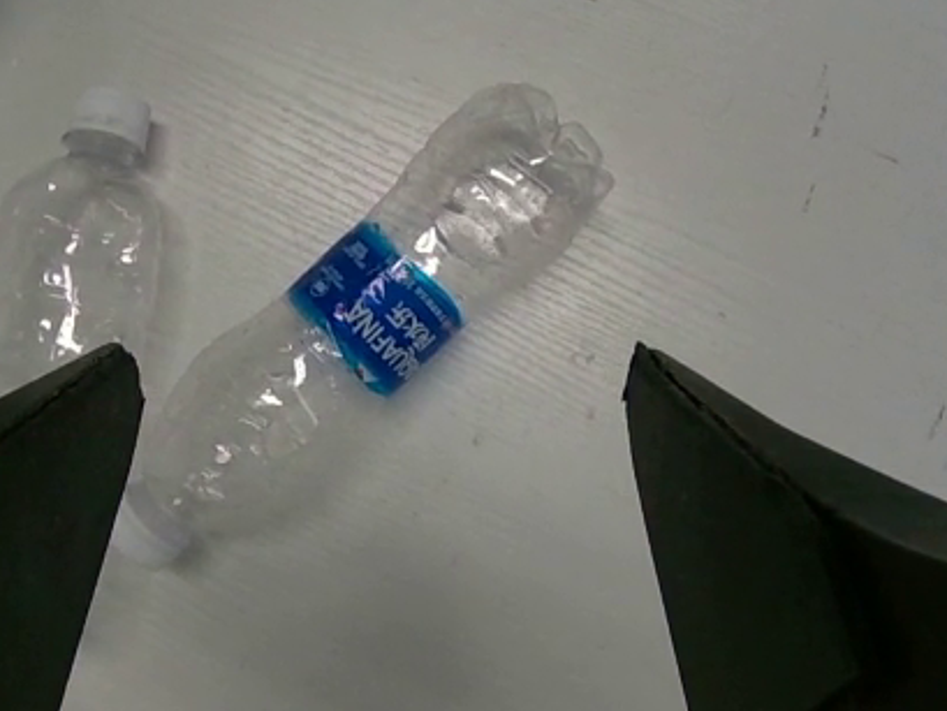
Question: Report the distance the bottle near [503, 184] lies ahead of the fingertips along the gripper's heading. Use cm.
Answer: The bottle near [503, 184]: 16.7cm.

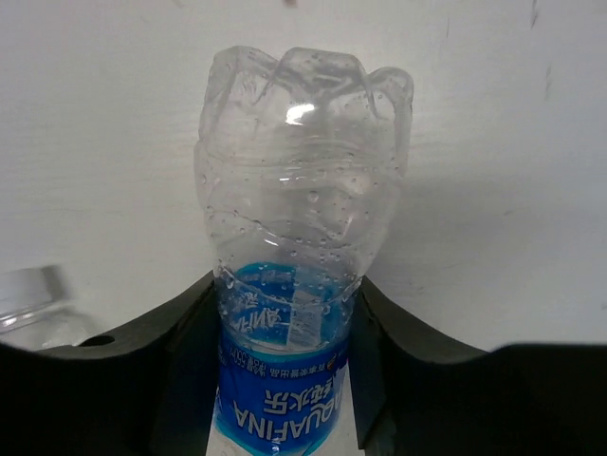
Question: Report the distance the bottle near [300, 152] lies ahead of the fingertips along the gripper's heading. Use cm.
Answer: The bottle near [300, 152]: 4.2cm.

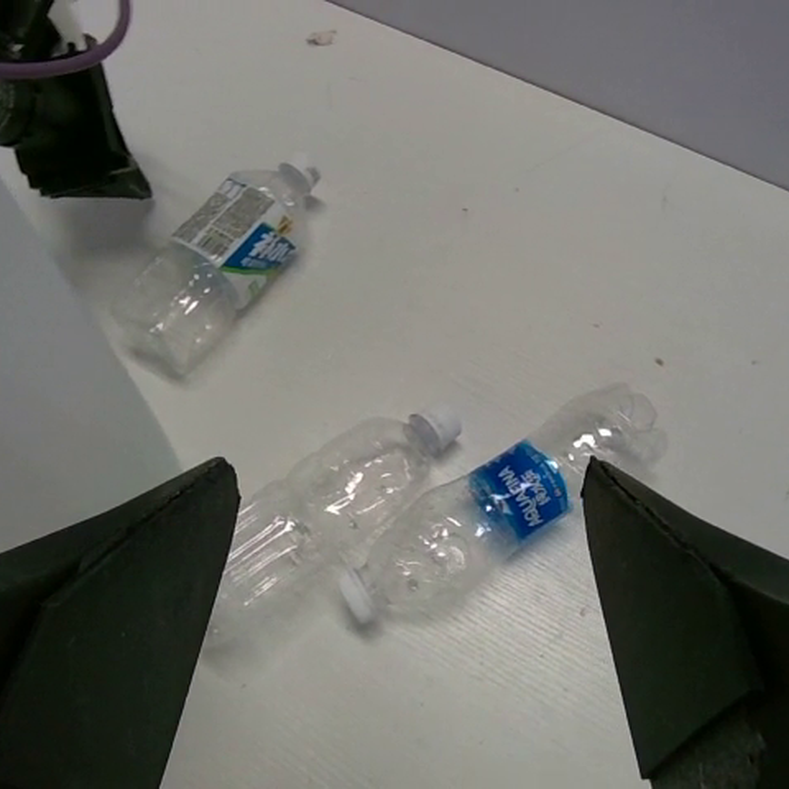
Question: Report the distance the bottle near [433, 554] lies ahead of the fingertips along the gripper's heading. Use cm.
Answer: The bottle near [433, 554]: 11.2cm.

